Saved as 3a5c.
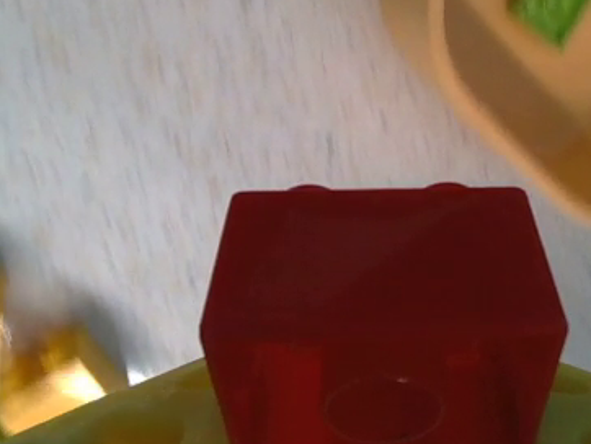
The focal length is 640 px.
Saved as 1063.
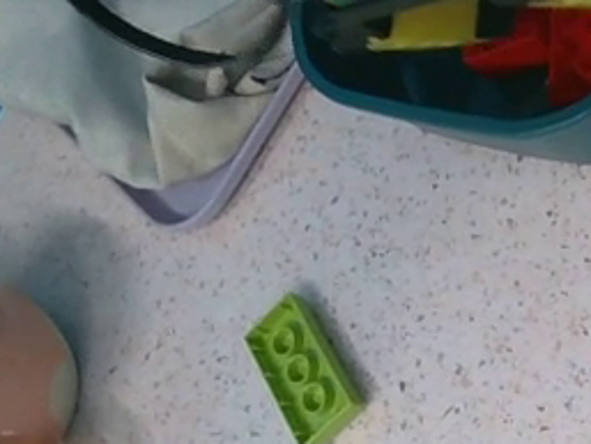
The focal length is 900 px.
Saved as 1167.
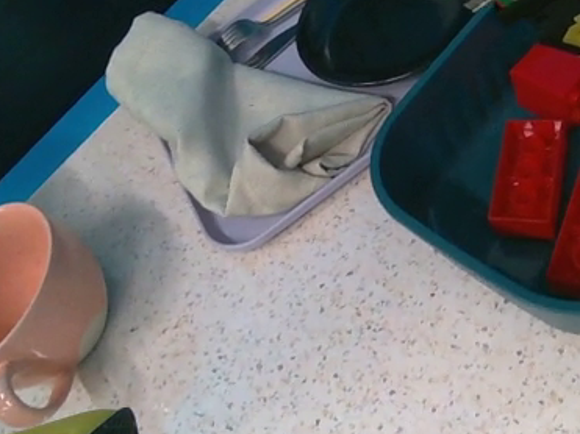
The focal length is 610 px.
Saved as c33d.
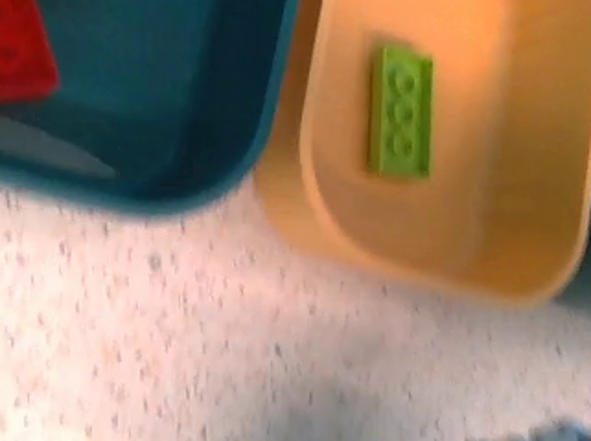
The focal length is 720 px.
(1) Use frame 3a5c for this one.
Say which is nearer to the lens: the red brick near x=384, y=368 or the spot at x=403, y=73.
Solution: Closer: the red brick near x=384, y=368
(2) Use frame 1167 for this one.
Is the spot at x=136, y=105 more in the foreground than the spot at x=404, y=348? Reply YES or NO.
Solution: NO
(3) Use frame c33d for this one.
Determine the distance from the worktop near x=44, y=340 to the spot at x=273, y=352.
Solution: Roughly 10.5 centimetres in a straight line.
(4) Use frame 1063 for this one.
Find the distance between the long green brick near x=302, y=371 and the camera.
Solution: It's roughly 39.2 centimetres from the lens.
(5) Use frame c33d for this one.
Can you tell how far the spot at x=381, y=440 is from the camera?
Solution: It's 35.9 centimetres away.
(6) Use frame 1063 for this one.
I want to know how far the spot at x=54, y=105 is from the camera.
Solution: Estimated at 50.8 centimetres.
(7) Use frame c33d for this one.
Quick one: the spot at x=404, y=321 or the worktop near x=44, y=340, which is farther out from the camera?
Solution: Probably the spot at x=404, y=321.
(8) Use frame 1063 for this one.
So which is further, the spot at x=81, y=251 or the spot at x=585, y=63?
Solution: The spot at x=81, y=251 is more distant.
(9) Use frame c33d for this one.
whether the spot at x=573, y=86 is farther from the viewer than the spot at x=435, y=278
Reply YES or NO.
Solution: YES
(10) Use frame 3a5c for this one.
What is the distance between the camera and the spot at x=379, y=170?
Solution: The spot at x=379, y=170 sits about 28.4 centimetres away.
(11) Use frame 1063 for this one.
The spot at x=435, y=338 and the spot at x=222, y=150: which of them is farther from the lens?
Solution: My answer is the spot at x=222, y=150.
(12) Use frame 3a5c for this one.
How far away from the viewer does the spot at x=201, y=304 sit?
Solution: Around 27.8 centimetres.
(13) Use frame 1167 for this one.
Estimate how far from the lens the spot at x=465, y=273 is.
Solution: Around 32.9 centimetres.
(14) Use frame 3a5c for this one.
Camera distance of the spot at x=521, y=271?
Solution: Looks like 6.2 centimetres.
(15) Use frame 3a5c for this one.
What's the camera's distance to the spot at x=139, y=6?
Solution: Around 22.7 centimetres.
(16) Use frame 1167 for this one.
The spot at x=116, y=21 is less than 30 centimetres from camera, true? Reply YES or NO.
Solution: NO
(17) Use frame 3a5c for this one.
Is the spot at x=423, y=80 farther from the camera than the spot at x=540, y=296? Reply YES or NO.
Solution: YES
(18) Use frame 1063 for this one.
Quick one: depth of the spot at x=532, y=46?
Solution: Somewhere near 34.3 centimetres.
